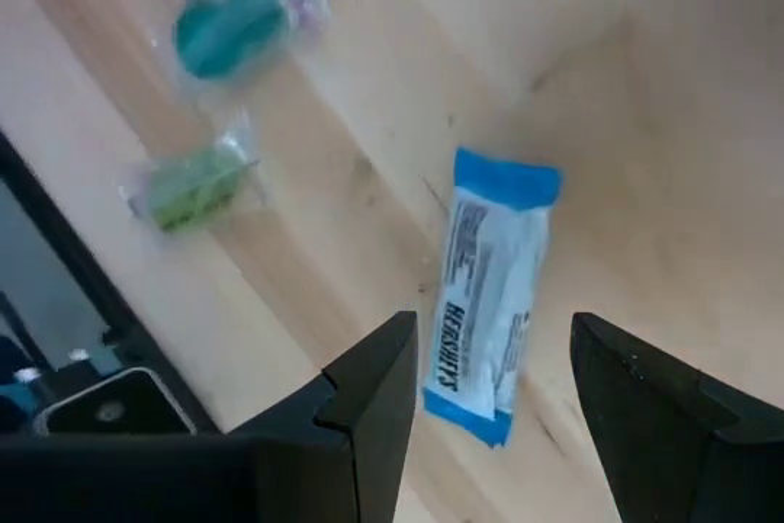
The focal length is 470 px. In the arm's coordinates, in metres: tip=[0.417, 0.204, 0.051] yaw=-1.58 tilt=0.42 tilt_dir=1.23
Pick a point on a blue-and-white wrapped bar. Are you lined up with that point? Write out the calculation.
Blue-and-white wrapped bar: pixel (487, 297)
Spot straight below the gripper: (551, 288)
Offset right in the image: about -0.016 m
Offset up in the image: about 0.000 m
Image right, in the arm's axes = (cos(yaw), sin(yaw)) = (cos(-1.58), sin(-1.58)) = (-0.009, -1.000)
Image up, in the arm's axes = (-sin(yaw), cos(yaw)) = (1.000, -0.009)
Move = offset right * image right + offset up * image up = -0.016 * (-0.009, -1.000) + 0.000 * (1.000, -0.009) = (0.000, 0.016) m
Target = tip + move = (0.417, 0.204) + (0.000, 0.016) = (0.417, 0.220) m
Length of the move = sqrt(0.000^2 + 0.016^2) = 0.016 m
Lined up (within 0.02 m)? 0.016 < 0.02, so yes
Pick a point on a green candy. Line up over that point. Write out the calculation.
Green candy: pixel (190, 191)
Spot straight below the gripper: (551, 288)
Offset right in the image: about -0.138 m
Offset up in the image: about 0.027 m
Image right, in the arm's axes = (cos(yaw), sin(yaw)) = (cos(-1.58), sin(-1.58)) = (-0.009, -1.000)
Image up, in the arm's axes = (-sin(yaw), cos(yaw)) = (1.000, -0.009)
Move = offset right * image right + offset up * image up = -0.138 * (-0.009, -1.000) + 0.027 * (1.000, -0.009) = (0.028, 0.138) m
Target = tip + move = (0.417, 0.204) + (0.028, 0.138) = (0.445, 0.342) m
Length of the move = sqrt(0.028^2 + 0.138^2) = 0.141 m
Already lined up (within 0.02 m)? 0.141 >= 0.02, so no
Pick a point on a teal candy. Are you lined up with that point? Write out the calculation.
Teal candy: pixel (230, 34)
Spot straight below the gripper: (551, 288)
Offset right in the image: about -0.111 m
Offset up in the image: about 0.081 m
Image right, in the arm's axes = (cos(yaw), sin(yaw)) = (cos(-1.58), sin(-1.58)) = (-0.009, -1.000)
Image up, in the arm's axes = (-sin(yaw), cos(yaw)) = (1.000, -0.009)
Move = offset right * image right + offset up * image up = -0.111 * (-0.009, -1.000) + 0.081 * (1.000, -0.009) = (0.082, 0.110) m
Target = tip + move = (0.417, 0.204) + (0.082, 0.110) = (0.499, 0.314) m
Length of the move = sqrt(0.082^2 + 0.110^2) = 0.137 m
Lined up (within 0.02 m)? 0.137 >= 0.02, so no
